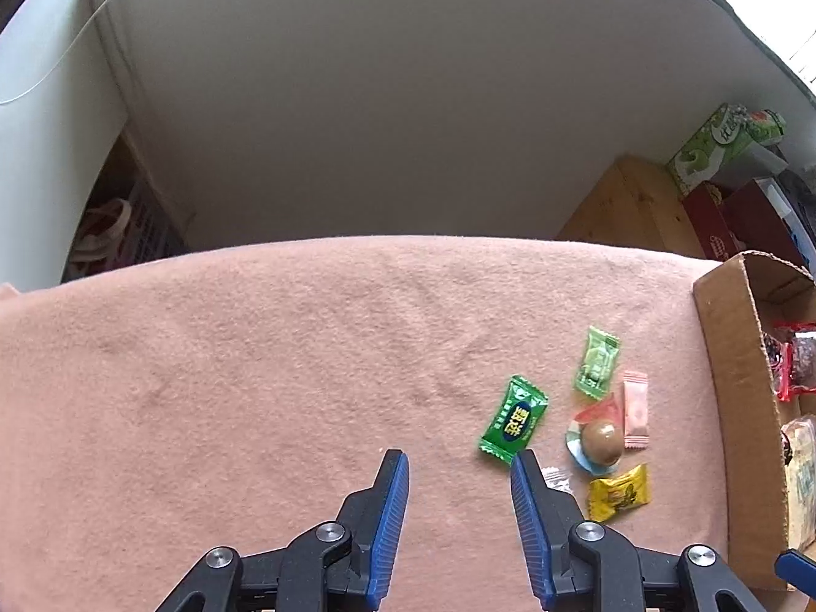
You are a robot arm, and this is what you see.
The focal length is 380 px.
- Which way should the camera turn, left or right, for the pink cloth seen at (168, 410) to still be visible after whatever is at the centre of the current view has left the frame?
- left
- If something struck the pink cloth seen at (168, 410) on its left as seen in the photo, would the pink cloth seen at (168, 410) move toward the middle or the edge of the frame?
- the middle
